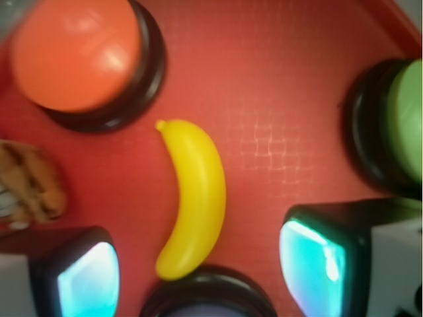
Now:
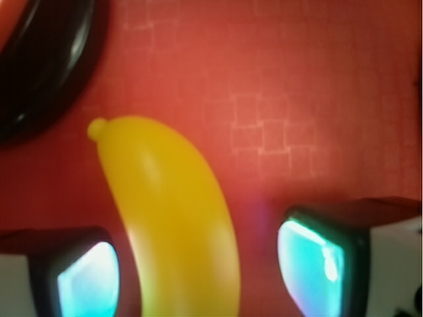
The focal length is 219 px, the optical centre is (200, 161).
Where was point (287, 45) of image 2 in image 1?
[261, 88]
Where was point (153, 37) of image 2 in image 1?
[190, 81]
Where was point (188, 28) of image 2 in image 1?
[209, 78]
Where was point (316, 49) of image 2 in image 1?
[278, 91]
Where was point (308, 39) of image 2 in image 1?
[273, 85]
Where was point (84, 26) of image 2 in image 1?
[158, 76]
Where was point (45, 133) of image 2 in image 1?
[129, 128]
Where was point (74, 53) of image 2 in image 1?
[152, 90]
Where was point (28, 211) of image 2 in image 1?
[115, 170]
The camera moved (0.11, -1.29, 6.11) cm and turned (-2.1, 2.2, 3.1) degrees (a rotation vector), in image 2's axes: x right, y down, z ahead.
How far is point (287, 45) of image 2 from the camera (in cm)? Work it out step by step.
Same point in image 1: (261, 88)
Lens distortion: small
Corrected for the turn = (261, 88) rotated by (2.1, -2.2, -3.1) degrees = (249, 77)
Disparity in x = 249 - 287 = -38 px
Pixels from centre = 249 - 200 = 49 px
Depth = (focal length * move right - pixels from centre * move ahead) / disparity = (219 * 0.11 - 49 * 6.11) / (-38) = (24.09 - 299.39) / (-38) = -275.3 / (-38) = 7.2 cm
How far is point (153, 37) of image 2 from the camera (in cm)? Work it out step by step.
Same point in image 1: (190, 81)
Lens distortion: small
Corrected for the turn = (190, 81) rotated by (2.1, -2.2, -3.1) degrees = (177, 72)
Disparity in y = 72 - 37 = 35 px
Pixels from centre = 72 - 161 = -89 px
Depth = (focal length * move down - pixels from centre * move ahead) / disparity = (219 * (-1.29) - (-89) * 6.11) / 35 = (-282.51 - (-543.79)) / 35 = 261.28 / 35 = 7.5 cm
